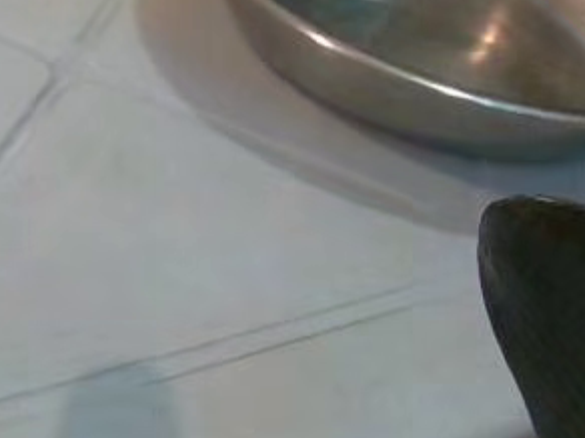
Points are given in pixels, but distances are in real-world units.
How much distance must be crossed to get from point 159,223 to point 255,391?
0.150ft

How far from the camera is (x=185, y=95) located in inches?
8.61

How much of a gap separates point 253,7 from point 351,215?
0.198ft

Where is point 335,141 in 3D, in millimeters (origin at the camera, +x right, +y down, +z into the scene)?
(11, -21, 219)

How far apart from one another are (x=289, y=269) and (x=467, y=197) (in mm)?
58

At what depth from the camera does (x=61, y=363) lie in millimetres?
152

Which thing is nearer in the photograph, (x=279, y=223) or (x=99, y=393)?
(x=99, y=393)

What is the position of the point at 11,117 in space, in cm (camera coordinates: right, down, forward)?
(-7.0, -2.5, 19.6)

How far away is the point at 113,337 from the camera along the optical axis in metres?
0.159

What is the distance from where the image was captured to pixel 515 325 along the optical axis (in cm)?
9.9

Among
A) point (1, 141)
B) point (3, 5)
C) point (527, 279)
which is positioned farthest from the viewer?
point (3, 5)

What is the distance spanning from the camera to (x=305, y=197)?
20.2cm

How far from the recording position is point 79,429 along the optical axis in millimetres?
144

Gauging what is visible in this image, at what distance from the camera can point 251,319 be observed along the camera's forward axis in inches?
6.77

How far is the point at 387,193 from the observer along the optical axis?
21.0 cm

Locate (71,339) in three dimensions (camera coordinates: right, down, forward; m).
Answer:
(-0.043, 0.023, 0.156)

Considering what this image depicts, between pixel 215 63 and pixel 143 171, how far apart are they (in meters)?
0.052

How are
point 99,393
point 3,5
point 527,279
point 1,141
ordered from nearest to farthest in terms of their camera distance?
point 527,279 → point 99,393 → point 1,141 → point 3,5

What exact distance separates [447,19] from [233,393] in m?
0.171

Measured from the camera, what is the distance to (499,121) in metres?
0.205

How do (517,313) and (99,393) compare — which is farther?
(99,393)

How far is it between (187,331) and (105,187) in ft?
0.141

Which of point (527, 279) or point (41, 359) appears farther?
point (41, 359)
